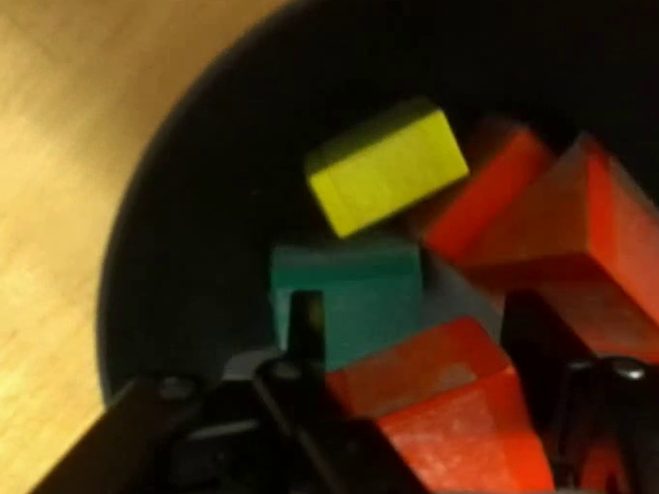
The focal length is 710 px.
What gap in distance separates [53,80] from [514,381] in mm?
145

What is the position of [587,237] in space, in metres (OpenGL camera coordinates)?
(0.055, 0.002, -0.155)

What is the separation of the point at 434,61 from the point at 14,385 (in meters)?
0.165

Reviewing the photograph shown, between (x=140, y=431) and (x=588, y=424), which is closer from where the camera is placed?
(x=140, y=431)

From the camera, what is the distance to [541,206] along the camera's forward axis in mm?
174

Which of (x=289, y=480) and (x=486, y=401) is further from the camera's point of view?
(x=486, y=401)

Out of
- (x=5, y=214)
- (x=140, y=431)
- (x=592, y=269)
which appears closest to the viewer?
(x=140, y=431)

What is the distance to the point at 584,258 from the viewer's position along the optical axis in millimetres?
153

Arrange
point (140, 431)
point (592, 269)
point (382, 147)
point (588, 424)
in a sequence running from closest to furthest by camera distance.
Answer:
point (140, 431)
point (588, 424)
point (592, 269)
point (382, 147)

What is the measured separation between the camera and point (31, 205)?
0.207m

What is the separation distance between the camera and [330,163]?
17.7 centimetres

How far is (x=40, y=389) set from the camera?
0.748 feet

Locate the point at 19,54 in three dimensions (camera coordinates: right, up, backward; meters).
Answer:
(-0.085, 0.052, -0.193)

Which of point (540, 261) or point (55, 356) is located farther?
point (55, 356)

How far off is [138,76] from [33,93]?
3.0cm

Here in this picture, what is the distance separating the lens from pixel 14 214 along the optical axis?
20.8 cm

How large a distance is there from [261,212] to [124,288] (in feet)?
0.182

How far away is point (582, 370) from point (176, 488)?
76mm

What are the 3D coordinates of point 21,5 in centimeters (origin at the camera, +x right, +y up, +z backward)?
(-8.2, 6.4, -18.9)

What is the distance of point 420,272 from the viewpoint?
19.1 centimetres

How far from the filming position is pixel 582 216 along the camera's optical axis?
160mm

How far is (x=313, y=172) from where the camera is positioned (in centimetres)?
17.9

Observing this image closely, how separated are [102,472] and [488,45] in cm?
13.2
